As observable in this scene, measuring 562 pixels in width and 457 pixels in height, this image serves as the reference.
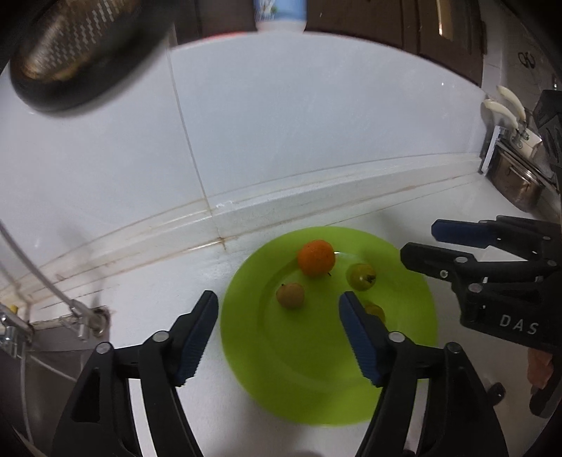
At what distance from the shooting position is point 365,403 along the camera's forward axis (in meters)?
0.128

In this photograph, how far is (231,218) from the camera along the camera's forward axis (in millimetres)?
272

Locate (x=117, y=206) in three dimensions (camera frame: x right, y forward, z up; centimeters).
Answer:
(-20.1, 21.3, 4.0)

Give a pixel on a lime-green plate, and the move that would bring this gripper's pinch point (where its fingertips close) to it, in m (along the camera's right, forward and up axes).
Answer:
[316,387], offset (0.033, 0.019, -0.091)

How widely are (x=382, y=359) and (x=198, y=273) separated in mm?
233

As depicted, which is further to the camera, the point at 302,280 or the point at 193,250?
the point at 193,250

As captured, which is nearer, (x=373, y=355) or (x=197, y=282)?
(x=373, y=355)

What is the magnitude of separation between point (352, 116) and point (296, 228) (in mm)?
172

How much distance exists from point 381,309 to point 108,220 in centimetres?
33.3

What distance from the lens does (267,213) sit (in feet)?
0.935

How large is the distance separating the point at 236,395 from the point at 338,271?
168mm

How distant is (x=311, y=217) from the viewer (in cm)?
30.8

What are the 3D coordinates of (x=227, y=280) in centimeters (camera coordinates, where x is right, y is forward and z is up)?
(-5.9, 24.5, -4.9)

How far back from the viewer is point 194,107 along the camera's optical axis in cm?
17.6

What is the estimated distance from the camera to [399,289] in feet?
0.663

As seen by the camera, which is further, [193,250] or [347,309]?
[193,250]

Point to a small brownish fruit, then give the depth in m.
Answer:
(290, 295), 0.197 m

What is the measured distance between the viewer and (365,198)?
32.5 centimetres

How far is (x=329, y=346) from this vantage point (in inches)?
7.01
